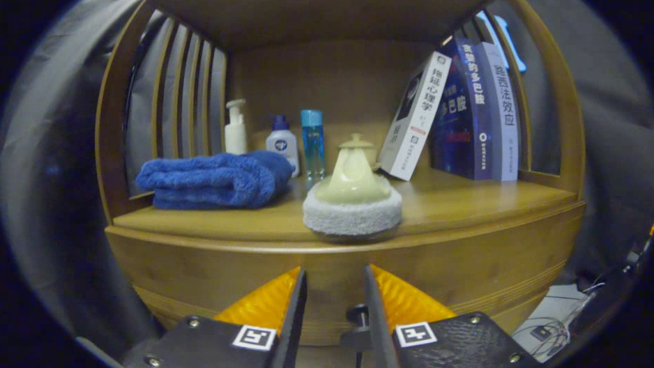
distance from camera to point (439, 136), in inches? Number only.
16.0
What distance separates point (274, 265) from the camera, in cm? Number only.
15.0
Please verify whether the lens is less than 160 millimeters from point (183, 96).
no
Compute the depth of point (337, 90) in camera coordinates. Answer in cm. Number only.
47.1
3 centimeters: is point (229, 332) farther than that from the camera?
yes
